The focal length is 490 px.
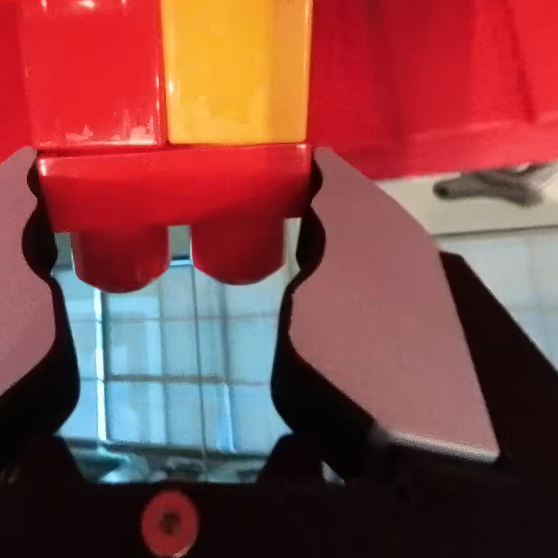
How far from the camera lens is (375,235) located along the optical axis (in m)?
0.099

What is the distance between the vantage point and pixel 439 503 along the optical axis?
6.5cm

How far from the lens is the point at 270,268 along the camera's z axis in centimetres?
12.7

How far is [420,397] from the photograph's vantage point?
7.5 cm

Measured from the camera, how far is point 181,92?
0.100 m

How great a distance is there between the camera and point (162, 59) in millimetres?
97

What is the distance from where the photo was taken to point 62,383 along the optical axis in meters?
0.073
